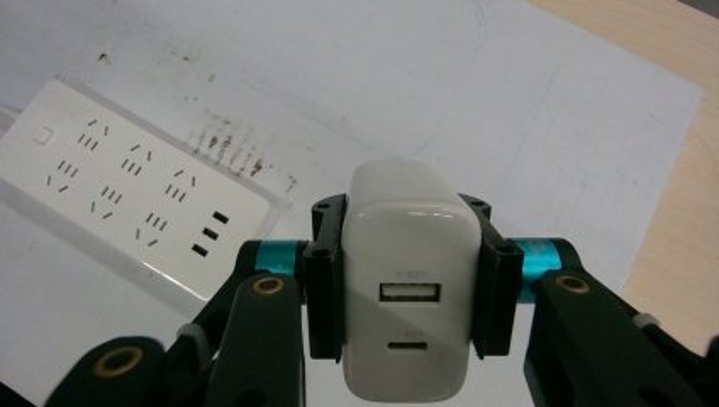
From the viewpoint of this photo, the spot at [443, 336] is 85 mm away.
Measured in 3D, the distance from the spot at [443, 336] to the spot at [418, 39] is 311 mm.
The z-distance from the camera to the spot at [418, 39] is 336 mm.
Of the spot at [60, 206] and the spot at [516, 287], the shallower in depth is the spot at [516, 287].
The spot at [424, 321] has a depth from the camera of 83 mm.
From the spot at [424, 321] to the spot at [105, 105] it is 356 mm.
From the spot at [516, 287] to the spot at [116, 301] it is 316 mm.
